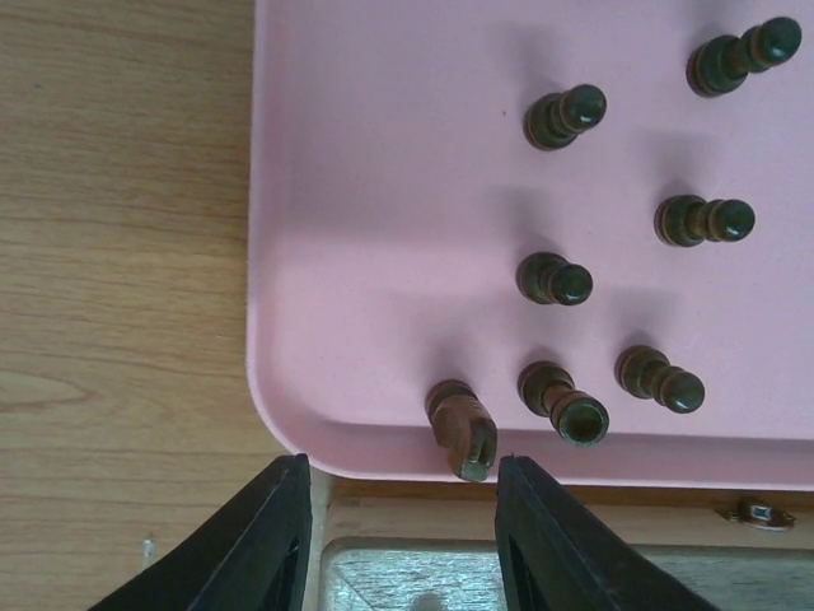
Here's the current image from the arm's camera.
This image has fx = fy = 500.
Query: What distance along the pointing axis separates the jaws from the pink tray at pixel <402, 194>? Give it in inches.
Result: It's 3 inches.
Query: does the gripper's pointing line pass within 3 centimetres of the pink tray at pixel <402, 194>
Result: no
